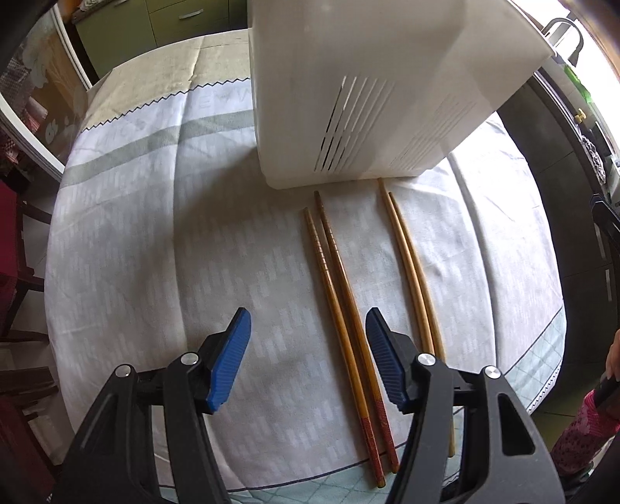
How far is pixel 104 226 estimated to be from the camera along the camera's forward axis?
0.134m

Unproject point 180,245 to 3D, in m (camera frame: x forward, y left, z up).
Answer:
(0.141, 0.084, 0.006)

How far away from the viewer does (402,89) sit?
3.04 inches

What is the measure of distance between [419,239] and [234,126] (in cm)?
17.0

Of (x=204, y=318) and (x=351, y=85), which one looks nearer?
(x=351, y=85)

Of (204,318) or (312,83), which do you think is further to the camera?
(204,318)

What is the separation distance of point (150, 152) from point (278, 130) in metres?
0.133

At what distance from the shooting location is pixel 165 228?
0.464 ft

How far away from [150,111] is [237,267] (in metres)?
0.183

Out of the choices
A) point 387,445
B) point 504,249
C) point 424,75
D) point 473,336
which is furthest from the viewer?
point 504,249

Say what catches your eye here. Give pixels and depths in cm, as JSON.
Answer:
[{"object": "white slotted utensil holder", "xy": [360, 92], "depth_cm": 7.9}]

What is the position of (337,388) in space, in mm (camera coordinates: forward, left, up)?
(134, -19, -85)

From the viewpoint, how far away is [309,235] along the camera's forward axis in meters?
0.154

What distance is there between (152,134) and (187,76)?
0.288 ft

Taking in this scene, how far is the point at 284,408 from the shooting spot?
4.98 inches

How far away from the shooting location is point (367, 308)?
14.9cm

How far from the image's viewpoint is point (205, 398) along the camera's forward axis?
6.1 cm

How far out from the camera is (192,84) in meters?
0.175
